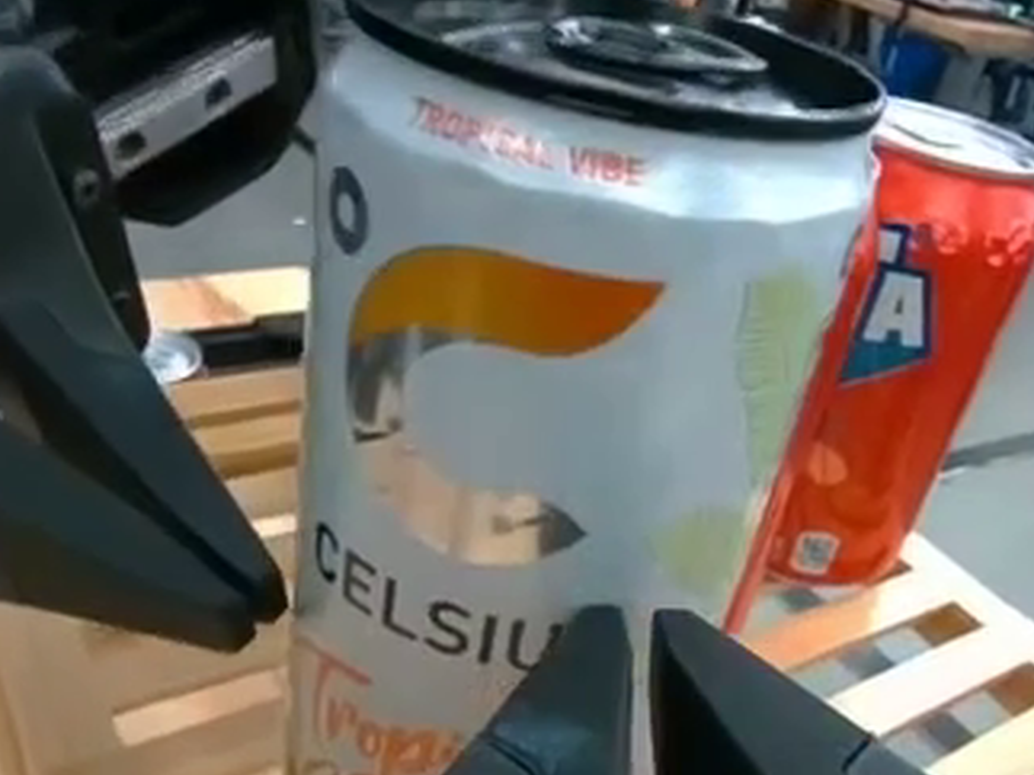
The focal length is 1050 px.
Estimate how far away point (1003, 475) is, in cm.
247.2
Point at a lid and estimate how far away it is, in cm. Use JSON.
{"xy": [584, 46], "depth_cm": 9.3}
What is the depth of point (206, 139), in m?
0.203
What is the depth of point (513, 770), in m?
0.070
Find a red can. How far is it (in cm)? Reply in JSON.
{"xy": [961, 203], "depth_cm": 23.1}
